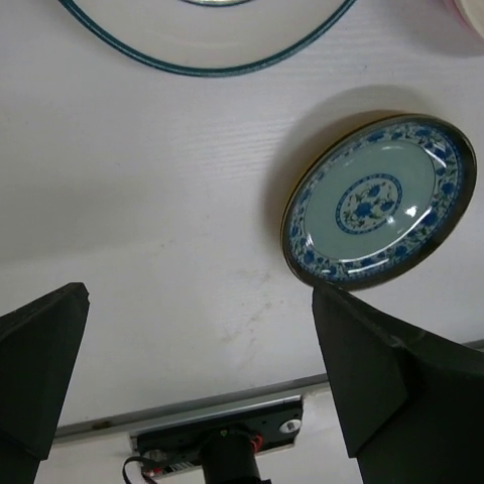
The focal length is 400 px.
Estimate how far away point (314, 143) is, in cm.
26.7
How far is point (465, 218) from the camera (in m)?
0.340
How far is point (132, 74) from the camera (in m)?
0.217
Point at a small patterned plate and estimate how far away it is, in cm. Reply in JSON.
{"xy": [381, 201], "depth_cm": 29.9}
